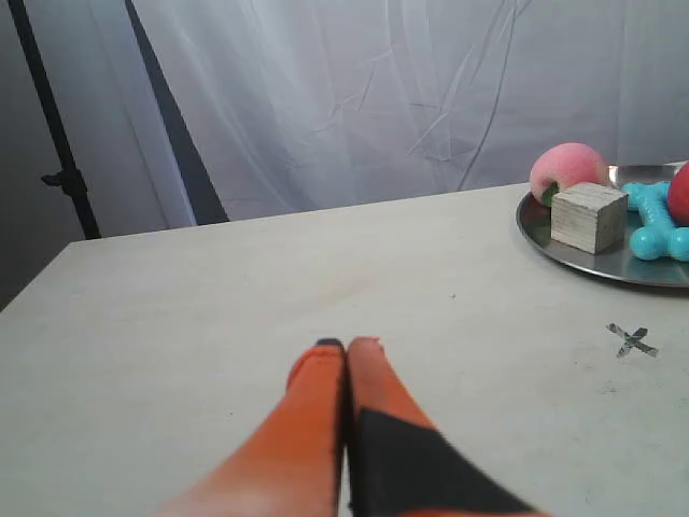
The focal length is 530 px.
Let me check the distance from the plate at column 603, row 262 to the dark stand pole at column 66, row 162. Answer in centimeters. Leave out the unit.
72.6
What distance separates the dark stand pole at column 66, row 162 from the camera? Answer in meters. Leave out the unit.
0.789
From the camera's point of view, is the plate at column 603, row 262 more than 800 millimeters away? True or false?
false
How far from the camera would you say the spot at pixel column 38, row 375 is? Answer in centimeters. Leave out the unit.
48.7
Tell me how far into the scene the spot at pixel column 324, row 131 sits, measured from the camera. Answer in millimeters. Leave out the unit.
816
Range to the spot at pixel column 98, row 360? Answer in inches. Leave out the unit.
19.4
